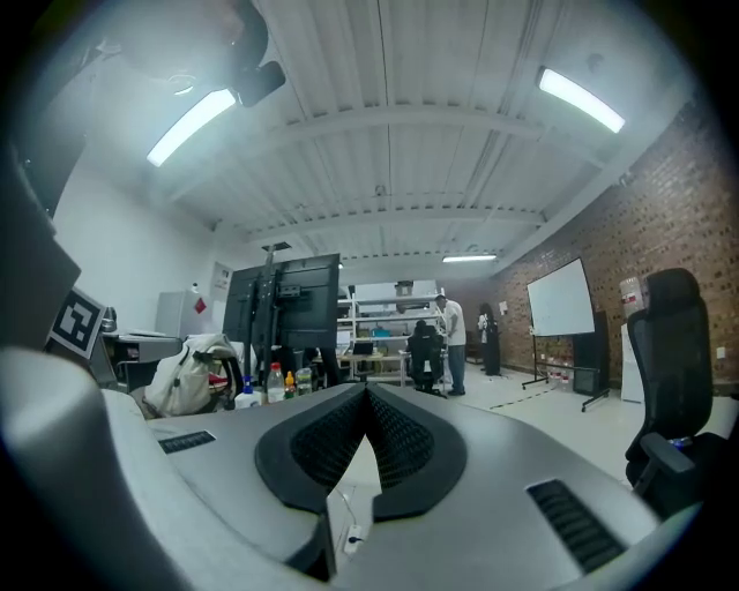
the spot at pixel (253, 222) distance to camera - 2.60 m
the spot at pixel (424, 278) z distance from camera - 4.34 m
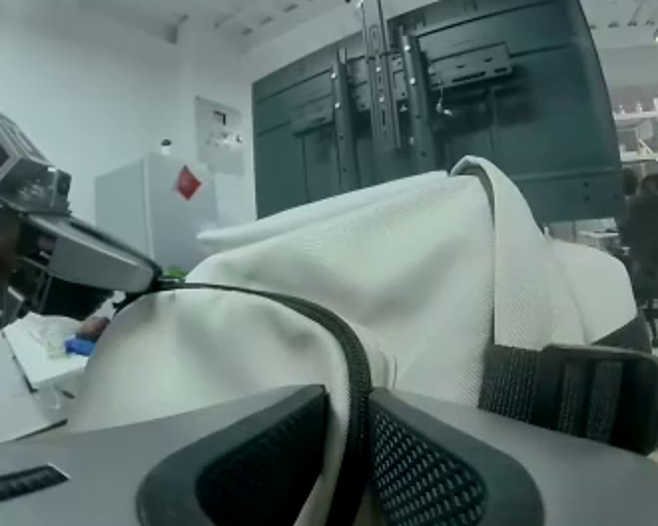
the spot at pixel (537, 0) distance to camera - 0.52 m
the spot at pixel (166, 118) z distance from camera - 2.01 m
